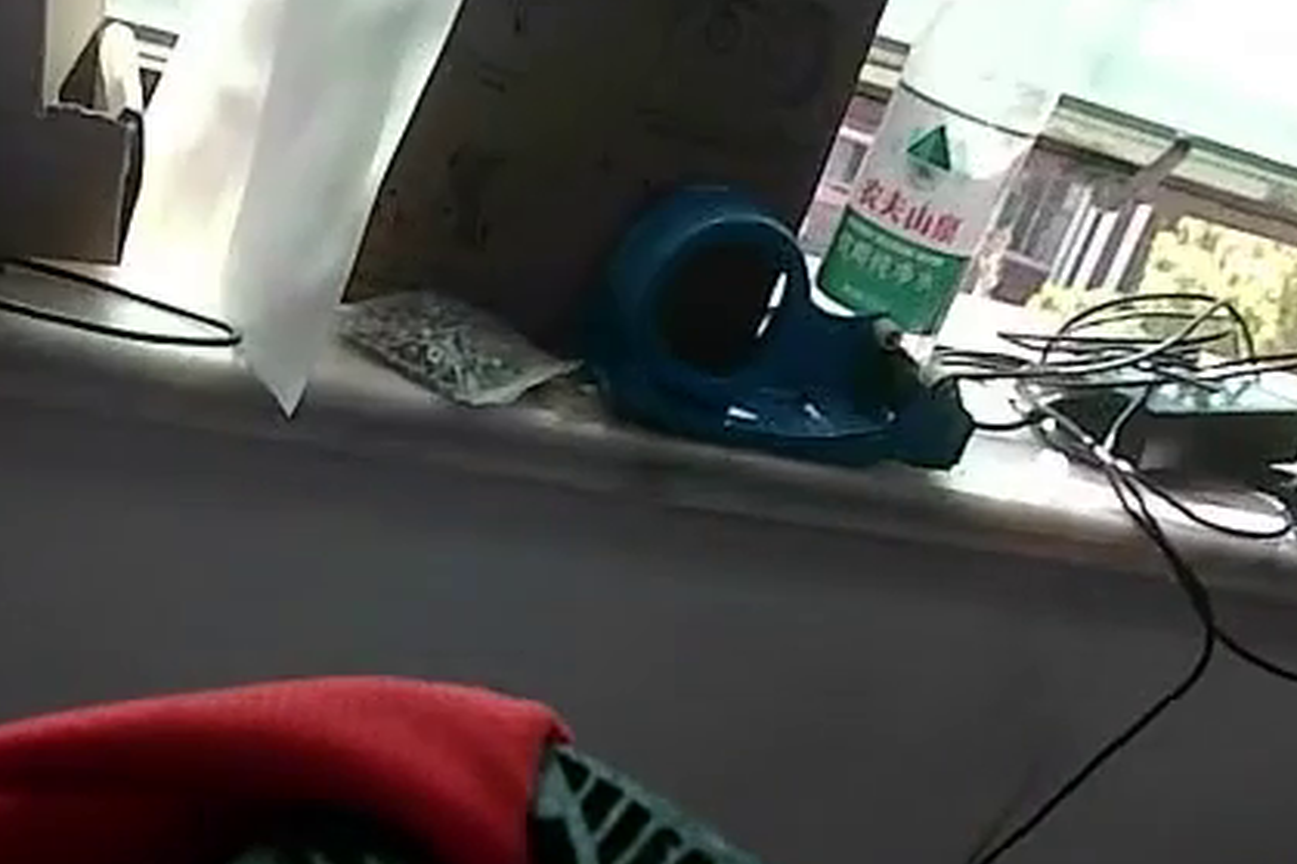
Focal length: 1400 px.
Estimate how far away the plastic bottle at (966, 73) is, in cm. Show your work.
True size: about 6.0 cm
Endpoints: (917, 46), (1047, 119)
Size in the image = sqrt((1047 - 917)^2 + (119 - 46)^2) = 149 px
Distance from the camera = focal length * true size / size in the image = 1400 * 6.0 / 149 = 56.4 cm
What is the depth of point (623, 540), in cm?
54.7
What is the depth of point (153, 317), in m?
0.473
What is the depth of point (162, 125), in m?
0.513
